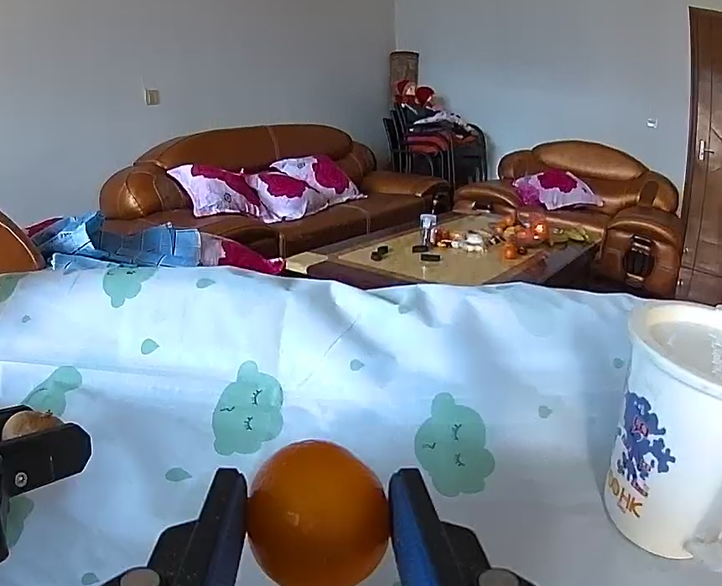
(1) Say the depth of the lidded mug at x=702, y=437. In meters, please.
Solution: 0.16
(2) Estimate depth: the spot at x=218, y=178. In meters, please.
Solution: 2.43
(3) From this vantage point, how far off is the spot at x=650, y=259? In meters, please.
Solution: 2.73
(4) Distance of the spot at x=522, y=2 from the lens? In meters, please.
Solution: 3.65
(5) Nearer to camera: the spot at x=548, y=202, or the spot at x=1, y=140?
Solution: spot at x=1, y=140
(6) Is the distance from the camera to the spot at x=113, y=480 greater than the distance to the spot at x=23, y=243?
Solution: No.
(7) Distance of the lidded mug at x=702, y=437 relative to the spot at x=218, y=178? In meters, please.
Solution: 2.49
